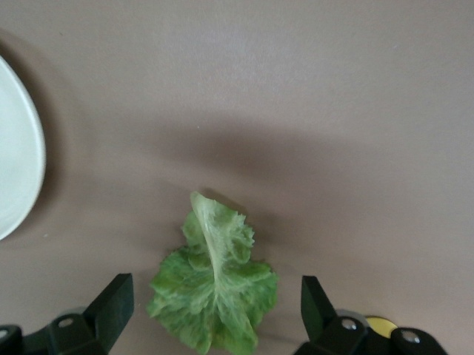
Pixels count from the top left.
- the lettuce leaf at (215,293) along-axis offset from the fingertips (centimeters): 9
